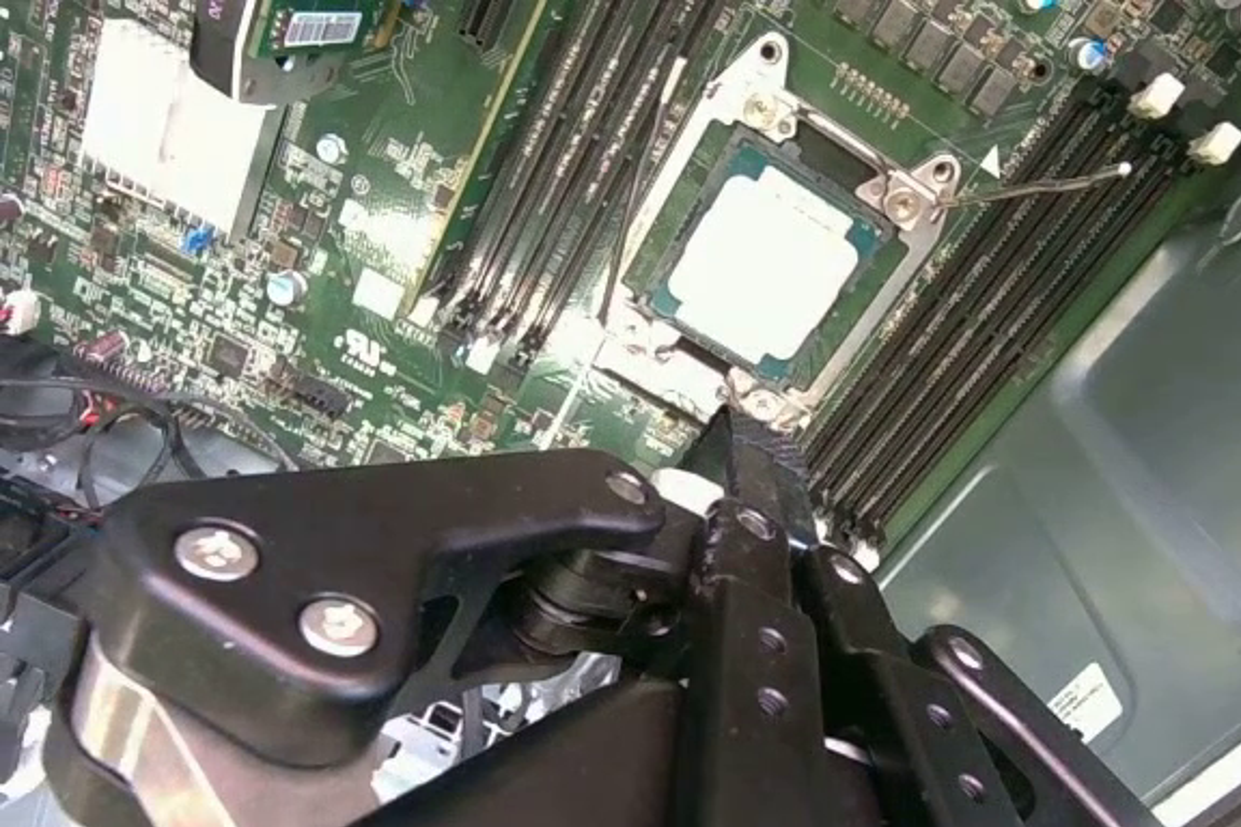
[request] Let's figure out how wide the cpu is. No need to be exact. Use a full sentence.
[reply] The breadth of the cpu is about 4 centimetres.
